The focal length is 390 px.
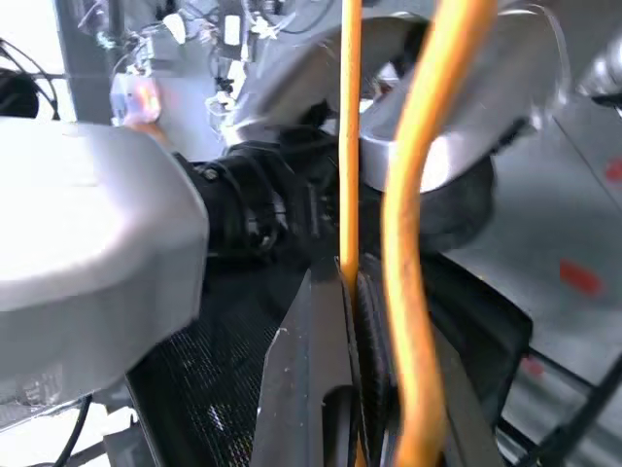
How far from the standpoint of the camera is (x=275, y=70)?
1.462 feet

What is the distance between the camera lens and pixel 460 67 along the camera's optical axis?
0.059m

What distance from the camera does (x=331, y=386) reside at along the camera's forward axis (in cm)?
6.0

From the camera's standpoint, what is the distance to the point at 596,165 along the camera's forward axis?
72.2 centimetres

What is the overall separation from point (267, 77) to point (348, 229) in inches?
16.02

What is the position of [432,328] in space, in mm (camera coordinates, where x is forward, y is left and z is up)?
(66, -22, -16)

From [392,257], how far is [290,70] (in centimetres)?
42.0

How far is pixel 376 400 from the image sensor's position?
0.064 m

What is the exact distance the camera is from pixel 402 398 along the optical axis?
0.060 metres

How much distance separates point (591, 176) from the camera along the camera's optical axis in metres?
0.732

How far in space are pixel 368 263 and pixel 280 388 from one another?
34 millimetres

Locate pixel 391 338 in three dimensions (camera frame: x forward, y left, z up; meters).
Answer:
(0.066, -0.015, -0.018)

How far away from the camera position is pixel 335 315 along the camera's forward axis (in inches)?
2.80

